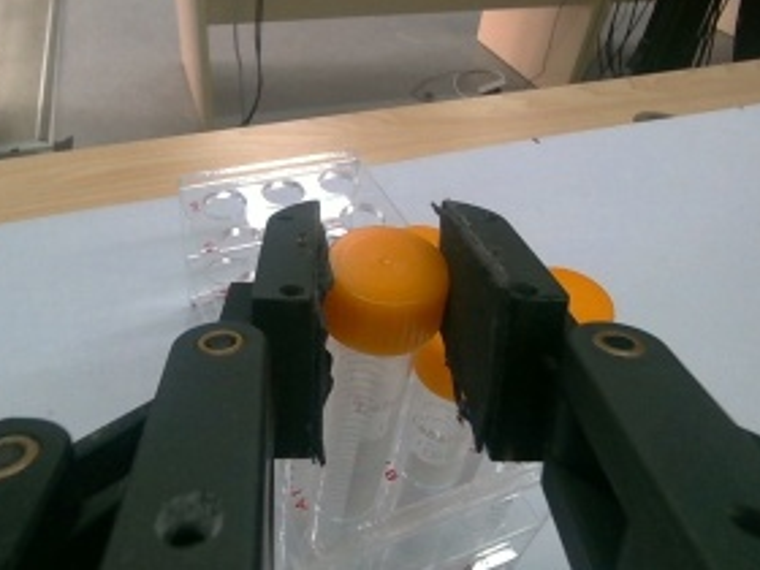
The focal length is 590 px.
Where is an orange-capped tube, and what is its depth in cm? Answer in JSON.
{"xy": [389, 270], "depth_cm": 10.2}
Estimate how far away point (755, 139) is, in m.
0.432
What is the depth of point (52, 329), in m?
0.268
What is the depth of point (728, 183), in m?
0.387
